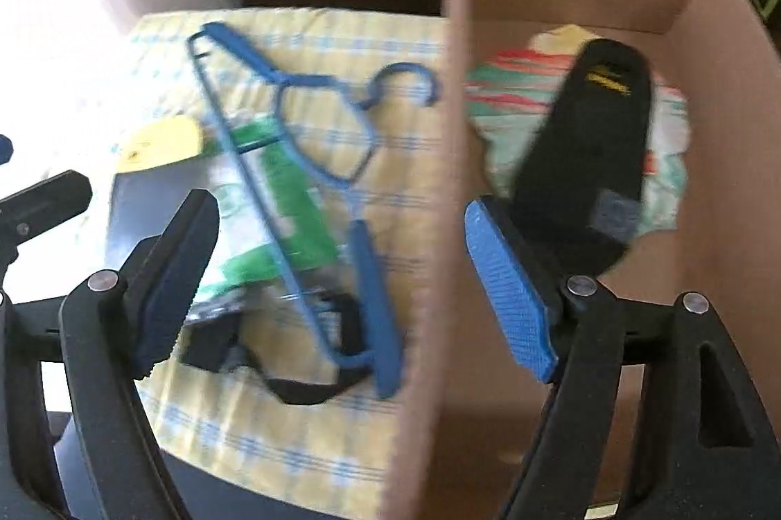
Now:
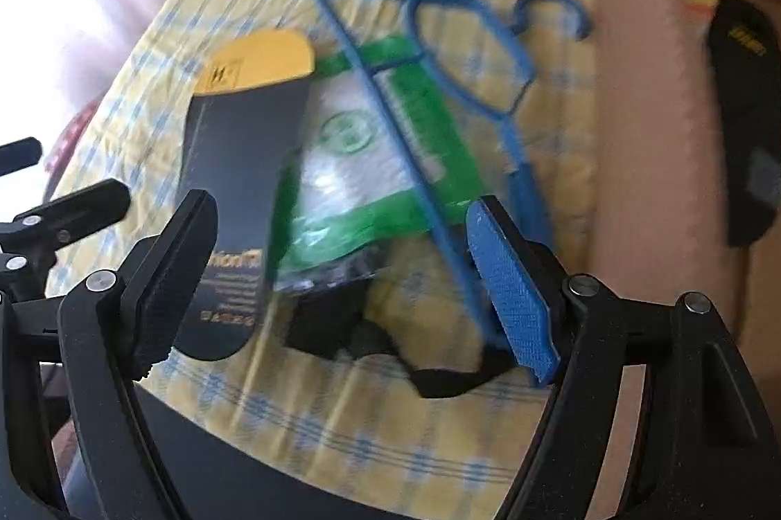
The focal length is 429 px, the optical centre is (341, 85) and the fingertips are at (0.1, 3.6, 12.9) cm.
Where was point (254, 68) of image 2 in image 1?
[159, 150]
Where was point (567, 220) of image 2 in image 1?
[405, 264]
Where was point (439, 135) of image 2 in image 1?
[295, 199]
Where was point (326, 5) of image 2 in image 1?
[210, 97]
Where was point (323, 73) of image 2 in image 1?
[210, 153]
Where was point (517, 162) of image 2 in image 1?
[355, 220]
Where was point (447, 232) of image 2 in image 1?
[295, 277]
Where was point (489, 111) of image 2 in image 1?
[332, 179]
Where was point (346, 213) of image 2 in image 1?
[222, 262]
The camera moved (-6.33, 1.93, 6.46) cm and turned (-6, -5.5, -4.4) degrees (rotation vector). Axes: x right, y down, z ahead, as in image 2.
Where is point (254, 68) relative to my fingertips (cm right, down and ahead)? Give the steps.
In image 1: (159, 150)
Lens distortion: too large to triangulate
Estimated depth ≈ 28.3 cm
Right of the camera = (x - centre x) · depth / focal length = (254 - 341) · 28.3 / 429 = -5.7 cm
Down from the camera = (y - centre y) · depth / focal length = (68 - 85) · 28.3 / 429 = -1.1 cm
From the fingertips = (right, down, depth) - fingertips = (-5.7, -1.1, 28.3) - (0.1, 3.6, 12.9) = (-5.8, -4.7, 15.4) cm
Would closing now pinch that exact spot? no
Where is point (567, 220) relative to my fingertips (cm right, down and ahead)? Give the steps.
In image 1: (405, 264)
Lens distortion: too large to triangulate
Estimated depth ≈ 20.2 cm
Right of the camera ≈ 12.3 cm
Down from the camera ≈ 7.4 cm
From the fingertips = (right, down, depth) - fingertips = (12.3, 7.4, 20.2) - (0.1, 3.6, 12.9) = (12.2, 3.8, 7.3) cm
Would closing now pinch that exact spot? no
